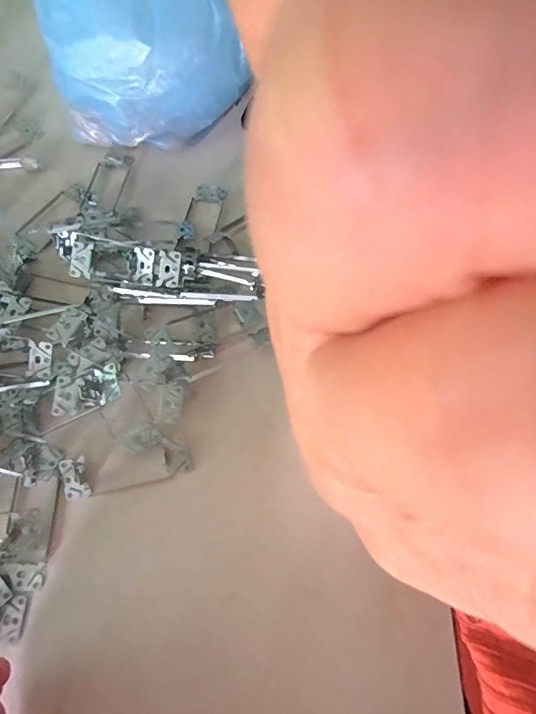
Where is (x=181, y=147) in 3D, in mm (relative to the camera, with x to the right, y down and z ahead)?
(-98, -237, 496)

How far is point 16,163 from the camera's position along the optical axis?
480 mm

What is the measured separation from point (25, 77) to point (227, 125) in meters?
0.242

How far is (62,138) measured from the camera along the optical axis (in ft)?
1.662

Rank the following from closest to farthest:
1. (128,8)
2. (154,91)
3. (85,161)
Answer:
(128,8) → (154,91) → (85,161)

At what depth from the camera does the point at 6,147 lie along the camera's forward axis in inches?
19.75

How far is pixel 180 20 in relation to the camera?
0.407 metres

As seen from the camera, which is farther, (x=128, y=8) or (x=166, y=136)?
(x=166, y=136)

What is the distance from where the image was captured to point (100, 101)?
0.451 m

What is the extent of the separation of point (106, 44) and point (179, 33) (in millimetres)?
71

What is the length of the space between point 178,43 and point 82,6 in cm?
9.4

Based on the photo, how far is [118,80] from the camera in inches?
16.93

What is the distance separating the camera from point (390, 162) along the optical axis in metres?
0.398

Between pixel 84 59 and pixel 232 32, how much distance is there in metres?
0.147

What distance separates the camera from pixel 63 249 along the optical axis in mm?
422

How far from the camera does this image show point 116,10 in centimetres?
40.1

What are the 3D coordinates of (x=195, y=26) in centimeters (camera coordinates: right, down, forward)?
(-6.8, -31.1, 41.2)

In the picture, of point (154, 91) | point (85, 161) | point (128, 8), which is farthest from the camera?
point (85, 161)

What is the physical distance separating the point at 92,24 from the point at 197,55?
100mm

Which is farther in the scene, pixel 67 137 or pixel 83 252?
pixel 67 137

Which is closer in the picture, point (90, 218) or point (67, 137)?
point (90, 218)

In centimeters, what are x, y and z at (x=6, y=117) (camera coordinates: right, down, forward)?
(-30.3, -27.7, 50.8)

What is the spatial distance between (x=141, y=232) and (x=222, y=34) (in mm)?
204
